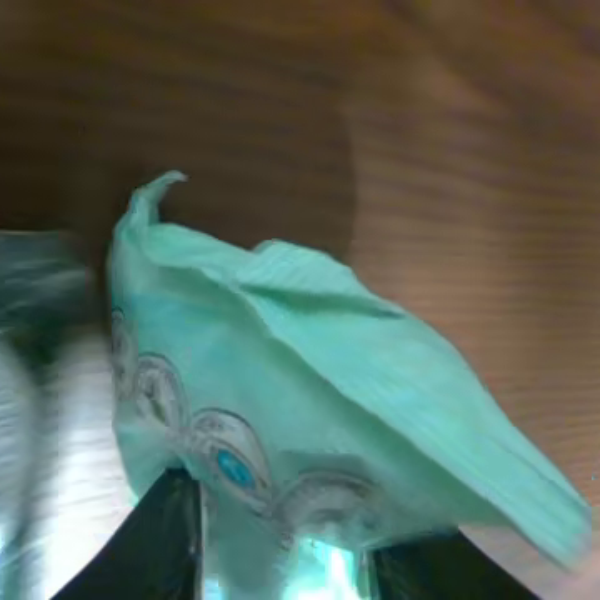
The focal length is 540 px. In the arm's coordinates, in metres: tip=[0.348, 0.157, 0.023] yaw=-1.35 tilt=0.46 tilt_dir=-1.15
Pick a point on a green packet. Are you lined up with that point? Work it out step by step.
Green packet: pixel (289, 384)
Where the gripper would land: (203, 406)
Offset right in the image ~ -0.002 m
Offset up in the image ~ 0.028 m
Image right, in the arm's axes = (cos(yaw), sin(yaw)) = (cos(-1.35), sin(-1.35)) = (0.219, -0.976)
Image up, in the arm's axes = (-sin(yaw), cos(yaw)) = (0.976, 0.219)
Move = offset right * image right + offset up * image up = -0.002 * (0.219, -0.976) + 0.028 * (0.976, 0.219) = (0.027, 0.008) m
Goal = tip + move = (0.348, 0.157) + (0.027, 0.008) = (0.375, 0.165) m
Length of the move = sqrt(0.027**2 + 0.008**2) = 0.028 m
Lined up (within 0.02 m)? 0.028 >= 0.02, so no
